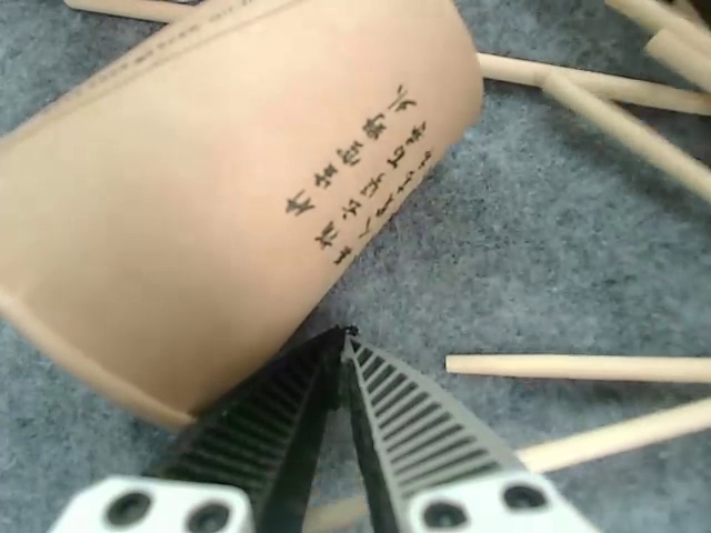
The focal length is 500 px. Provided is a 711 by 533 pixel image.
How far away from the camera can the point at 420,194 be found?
0.137 meters

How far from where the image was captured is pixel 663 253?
4.98 inches

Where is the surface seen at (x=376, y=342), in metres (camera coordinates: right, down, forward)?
(0.006, 0.021, 0.135)

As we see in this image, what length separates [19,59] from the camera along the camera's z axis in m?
0.160

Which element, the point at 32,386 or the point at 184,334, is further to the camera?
the point at 32,386

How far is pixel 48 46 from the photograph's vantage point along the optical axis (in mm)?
158

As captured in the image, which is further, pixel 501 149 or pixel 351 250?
pixel 501 149

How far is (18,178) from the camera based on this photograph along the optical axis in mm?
75

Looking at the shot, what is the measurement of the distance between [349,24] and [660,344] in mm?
105

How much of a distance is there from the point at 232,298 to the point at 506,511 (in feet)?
0.170

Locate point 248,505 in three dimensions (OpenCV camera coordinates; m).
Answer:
(-0.015, 0.035, 0.074)

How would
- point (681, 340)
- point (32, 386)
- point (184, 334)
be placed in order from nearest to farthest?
point (184, 334)
point (681, 340)
point (32, 386)

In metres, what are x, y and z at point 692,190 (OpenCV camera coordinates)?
(0.085, -0.019, 0.126)

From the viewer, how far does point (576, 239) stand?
0.130 m

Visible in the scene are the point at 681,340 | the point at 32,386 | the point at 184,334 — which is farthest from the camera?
the point at 32,386

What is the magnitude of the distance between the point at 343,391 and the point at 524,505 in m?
0.060

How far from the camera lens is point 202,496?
0.228 ft

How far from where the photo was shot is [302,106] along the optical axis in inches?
3.28

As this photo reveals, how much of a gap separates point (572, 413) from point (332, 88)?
0.321 ft

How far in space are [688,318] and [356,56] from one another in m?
0.103

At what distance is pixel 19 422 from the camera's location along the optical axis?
148 mm

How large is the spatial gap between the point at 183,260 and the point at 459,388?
0.081m

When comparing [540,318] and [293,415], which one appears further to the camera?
[540,318]
